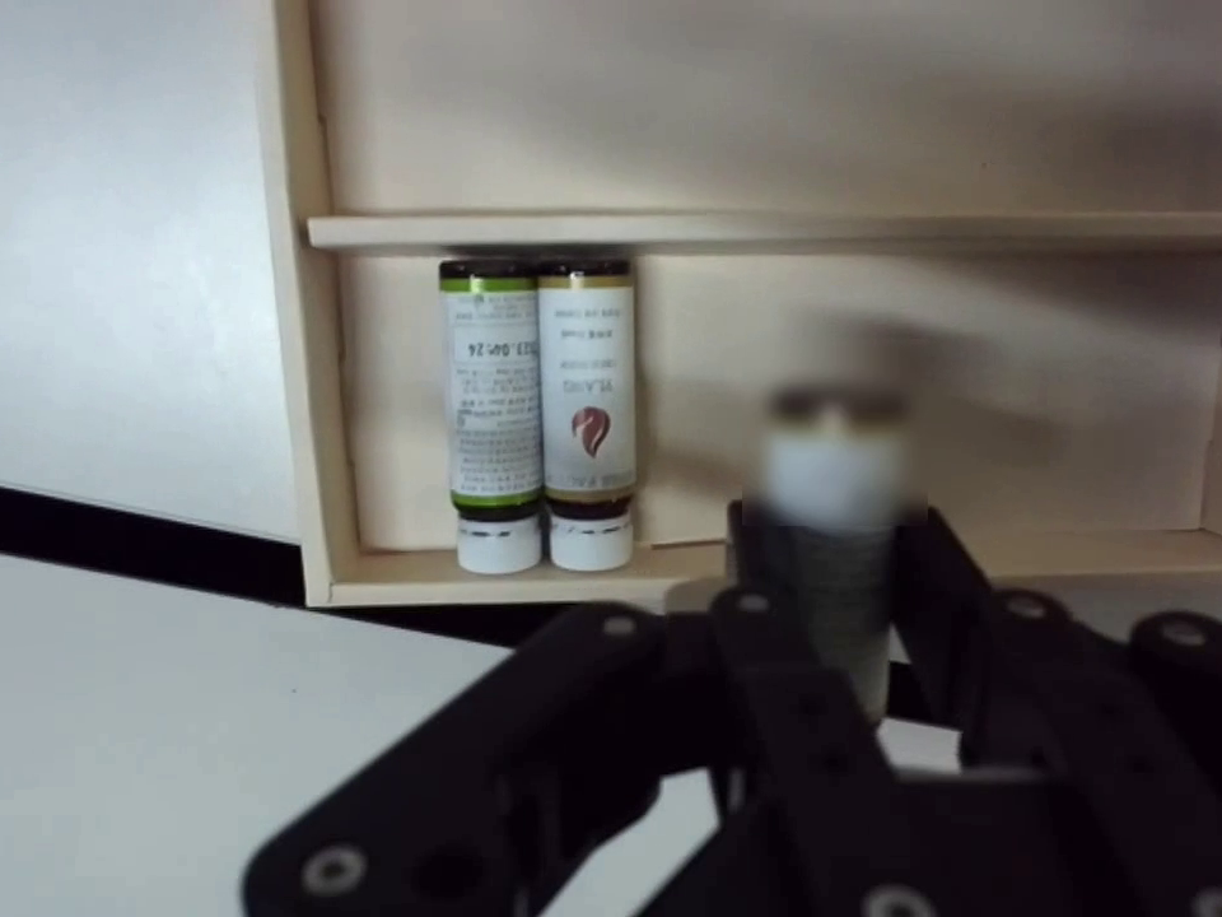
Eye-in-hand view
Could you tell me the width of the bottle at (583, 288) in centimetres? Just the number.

2.3

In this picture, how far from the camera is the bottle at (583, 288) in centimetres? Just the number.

22.2

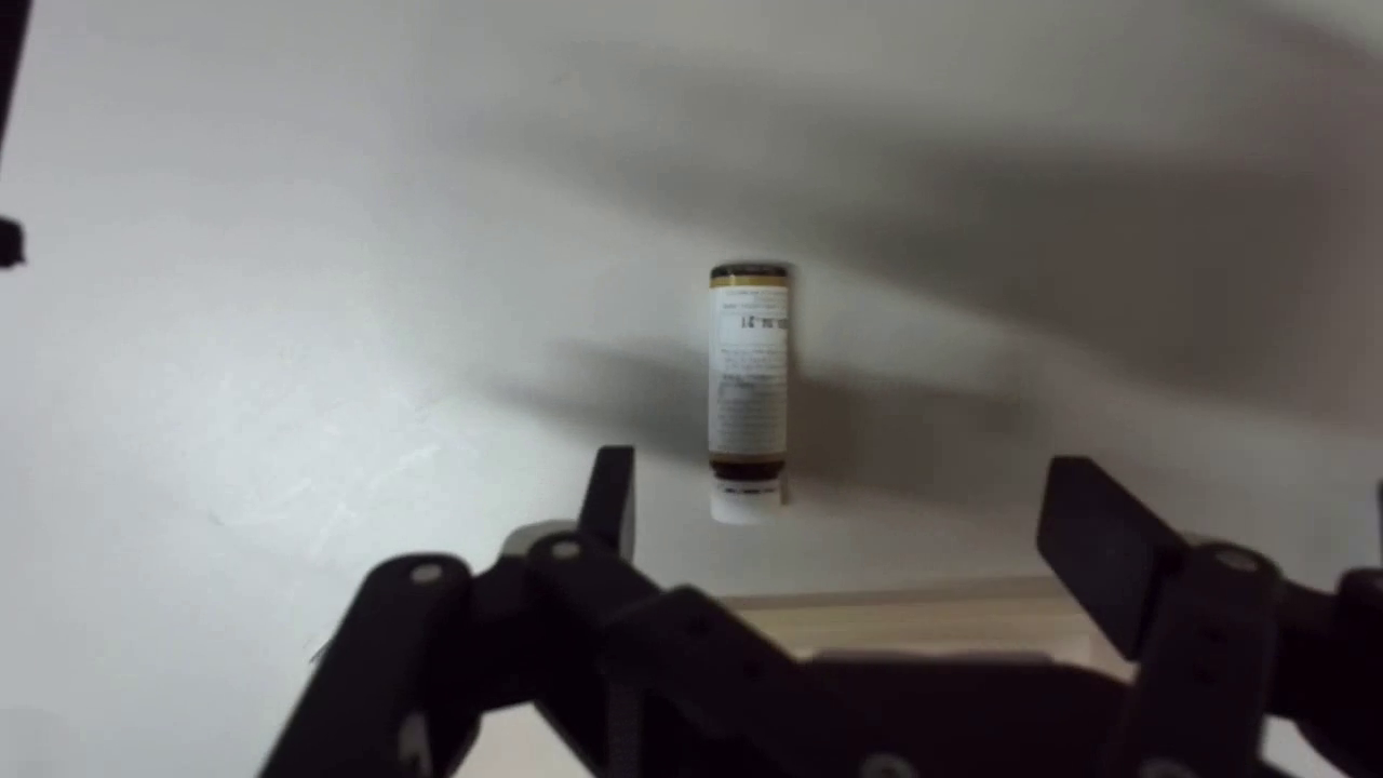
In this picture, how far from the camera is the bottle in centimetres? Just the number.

25.1

